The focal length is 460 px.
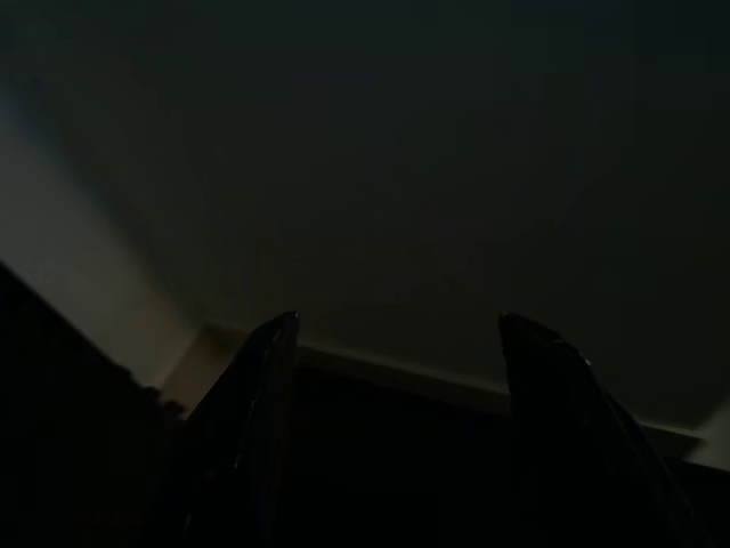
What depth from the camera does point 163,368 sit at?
2.908 feet

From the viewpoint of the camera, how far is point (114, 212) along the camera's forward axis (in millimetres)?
741

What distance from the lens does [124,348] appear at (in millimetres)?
810

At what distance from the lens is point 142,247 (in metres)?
0.783

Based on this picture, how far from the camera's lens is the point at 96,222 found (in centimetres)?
75.2

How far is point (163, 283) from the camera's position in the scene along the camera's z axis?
84.4 centimetres

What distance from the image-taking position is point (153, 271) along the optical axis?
32.38 inches

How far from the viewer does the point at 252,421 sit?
0.077 meters
